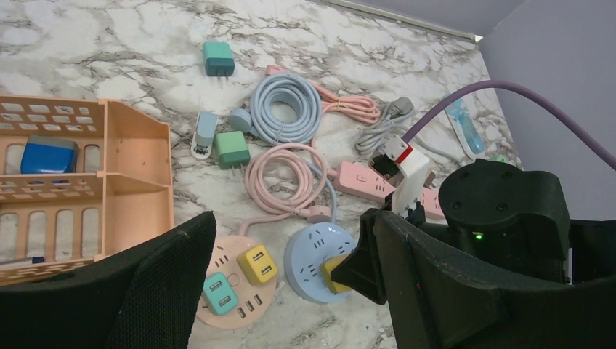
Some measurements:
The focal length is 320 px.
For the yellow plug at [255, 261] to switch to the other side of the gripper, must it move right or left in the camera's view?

right

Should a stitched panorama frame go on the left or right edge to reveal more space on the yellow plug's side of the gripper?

left

